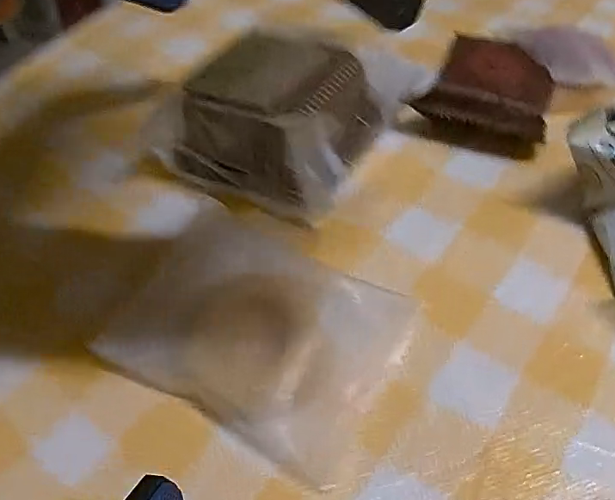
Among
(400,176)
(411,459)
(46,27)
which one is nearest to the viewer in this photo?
(411,459)

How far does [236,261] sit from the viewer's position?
0.532 ft

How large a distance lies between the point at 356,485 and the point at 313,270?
64mm

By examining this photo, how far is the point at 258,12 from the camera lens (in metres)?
0.270

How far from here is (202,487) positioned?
119mm

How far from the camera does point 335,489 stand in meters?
0.116

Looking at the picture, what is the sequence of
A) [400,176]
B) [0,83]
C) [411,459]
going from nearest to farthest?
[411,459]
[400,176]
[0,83]

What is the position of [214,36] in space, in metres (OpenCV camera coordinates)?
(-0.050, -0.109, 0.255)

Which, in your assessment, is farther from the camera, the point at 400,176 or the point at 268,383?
the point at 400,176

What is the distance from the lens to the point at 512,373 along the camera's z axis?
129mm

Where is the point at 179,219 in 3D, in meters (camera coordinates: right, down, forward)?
(-0.043, -0.011, 0.176)

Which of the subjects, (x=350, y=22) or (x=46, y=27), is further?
(x=46, y=27)

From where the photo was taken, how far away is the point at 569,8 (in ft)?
0.856

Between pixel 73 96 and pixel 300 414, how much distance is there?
18.9 cm

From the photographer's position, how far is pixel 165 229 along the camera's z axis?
0.174m

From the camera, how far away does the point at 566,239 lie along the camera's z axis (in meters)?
0.154

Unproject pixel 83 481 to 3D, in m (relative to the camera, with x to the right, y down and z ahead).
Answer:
(-0.061, 0.057, 0.121)

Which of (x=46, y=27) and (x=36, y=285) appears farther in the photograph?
(x=46, y=27)

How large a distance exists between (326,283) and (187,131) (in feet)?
0.241

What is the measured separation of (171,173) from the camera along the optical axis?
19.1cm

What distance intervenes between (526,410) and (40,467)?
131 millimetres

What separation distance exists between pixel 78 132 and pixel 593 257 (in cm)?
20.5

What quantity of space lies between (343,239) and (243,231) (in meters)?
0.032
